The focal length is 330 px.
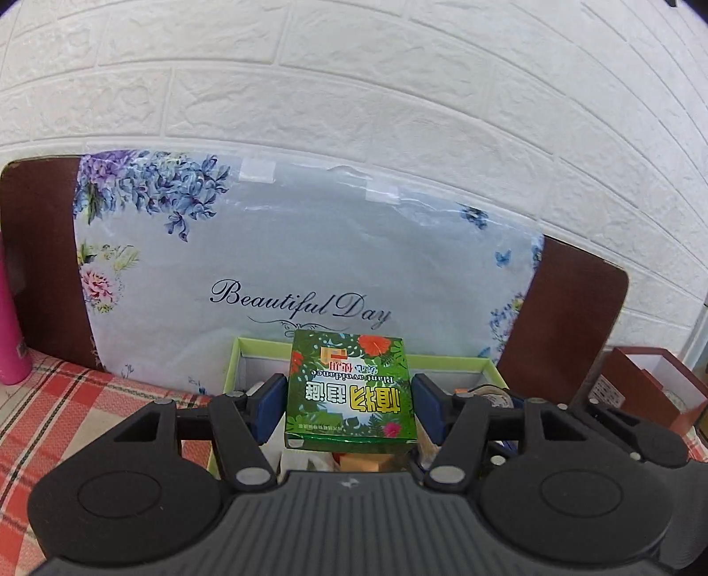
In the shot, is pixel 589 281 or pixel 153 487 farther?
pixel 589 281

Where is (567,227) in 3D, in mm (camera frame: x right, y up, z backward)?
(263, 87, -325)

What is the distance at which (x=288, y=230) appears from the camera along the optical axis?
0.273m

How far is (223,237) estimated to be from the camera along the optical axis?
0.268 metres

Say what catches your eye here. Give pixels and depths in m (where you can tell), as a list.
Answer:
- brown open box (646, 390)
- pink bottle (11, 336)
- brown headboard (575, 310): 0.354 m
- open lime-green storage box (446, 360): 0.342 m
- plaid cloth (67, 412)

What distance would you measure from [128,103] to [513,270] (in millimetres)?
423

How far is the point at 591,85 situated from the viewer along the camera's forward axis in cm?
24.4

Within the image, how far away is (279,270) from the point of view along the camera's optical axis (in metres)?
0.288

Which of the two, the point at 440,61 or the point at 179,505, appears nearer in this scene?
the point at 179,505

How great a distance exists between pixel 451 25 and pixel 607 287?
0.375 meters

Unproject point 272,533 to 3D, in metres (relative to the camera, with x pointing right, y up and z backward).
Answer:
(-0.013, -0.039, -0.044)

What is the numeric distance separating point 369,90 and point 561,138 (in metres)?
0.218

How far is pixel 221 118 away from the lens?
24.3cm

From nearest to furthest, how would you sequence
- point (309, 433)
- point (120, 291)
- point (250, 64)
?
1. point (309, 433)
2. point (250, 64)
3. point (120, 291)

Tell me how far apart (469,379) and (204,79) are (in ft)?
1.360

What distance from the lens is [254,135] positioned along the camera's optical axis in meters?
0.255

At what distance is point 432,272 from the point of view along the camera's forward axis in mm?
305

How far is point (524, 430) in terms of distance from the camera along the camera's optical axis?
0.076 meters
